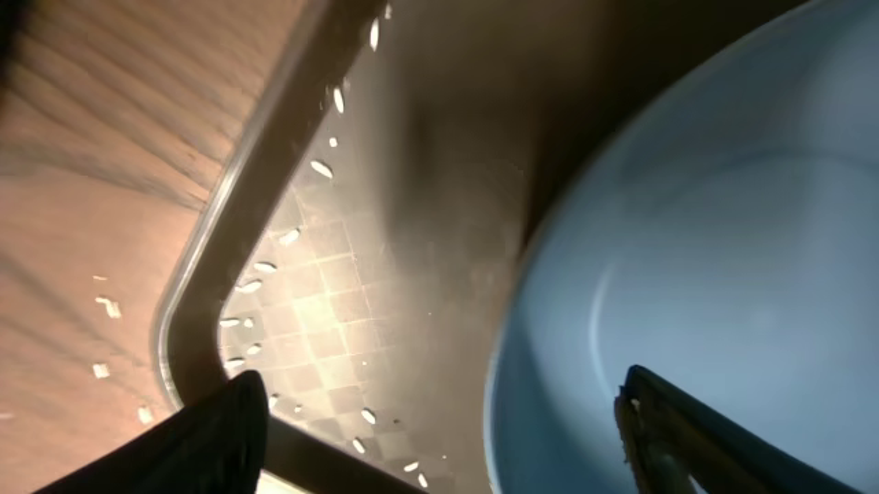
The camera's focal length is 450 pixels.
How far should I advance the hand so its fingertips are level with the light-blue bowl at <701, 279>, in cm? Roughly 5.7 cm ahead of the tips.
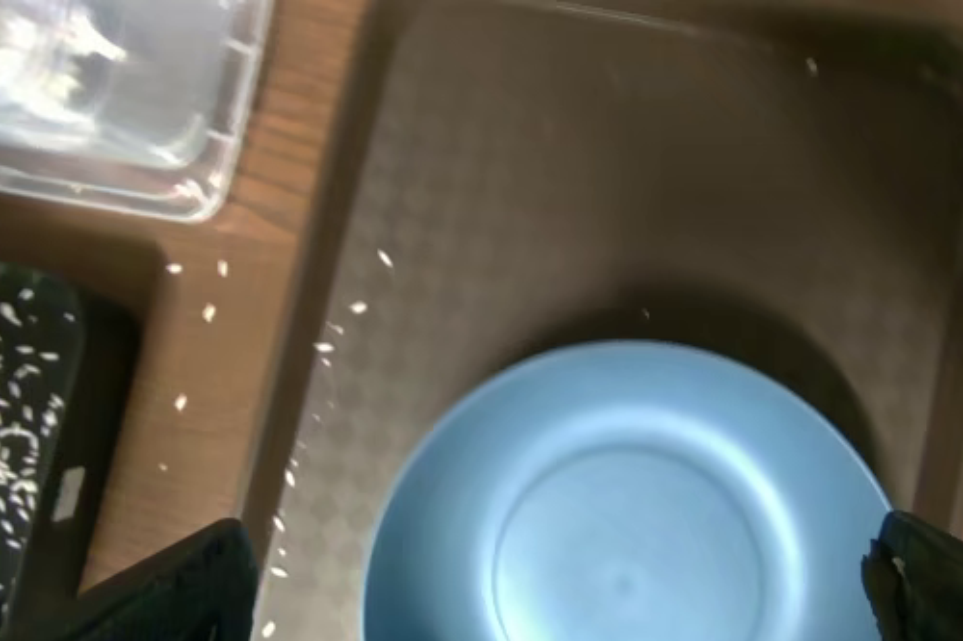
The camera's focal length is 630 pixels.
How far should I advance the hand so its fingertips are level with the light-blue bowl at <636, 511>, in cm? Roughly 14.8 cm ahead of the tips.
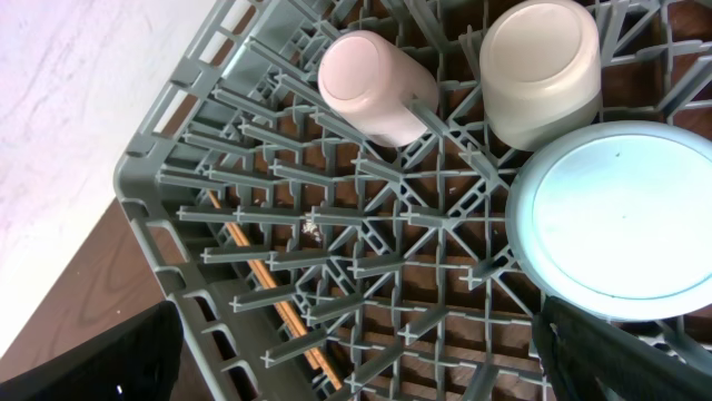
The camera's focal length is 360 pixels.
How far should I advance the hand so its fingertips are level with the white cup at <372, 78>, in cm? Roughly 17.6 cm ahead of the tips.
